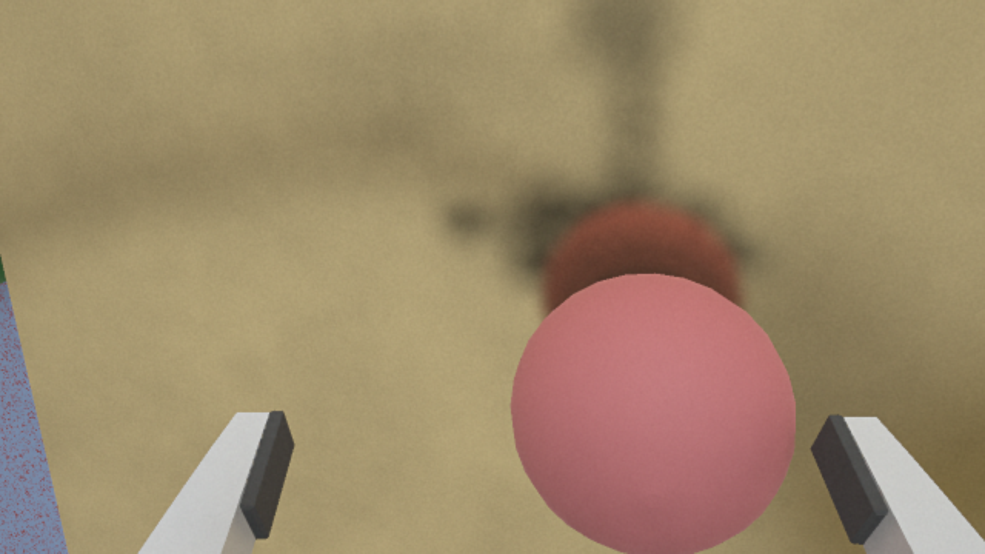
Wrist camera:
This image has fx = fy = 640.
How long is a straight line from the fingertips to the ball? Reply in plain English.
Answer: The ball sits 0.017 m from the gripper's fingertips.
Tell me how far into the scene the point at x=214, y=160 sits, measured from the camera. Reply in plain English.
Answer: The point at x=214, y=160 is at a depth of 0.164 m.
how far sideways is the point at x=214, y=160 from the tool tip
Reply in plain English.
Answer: The left/right displacement of the point at x=214, y=160 relative to the tool tip is 0.081 m to the left.
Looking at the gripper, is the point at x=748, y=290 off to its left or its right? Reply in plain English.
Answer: With respect to the fingers, the point at x=748, y=290 is located on the right.
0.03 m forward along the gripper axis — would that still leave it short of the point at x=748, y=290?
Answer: yep
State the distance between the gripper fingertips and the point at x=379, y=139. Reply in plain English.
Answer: Distance from the fingertips to the point at x=379, y=139: 0.083 m.
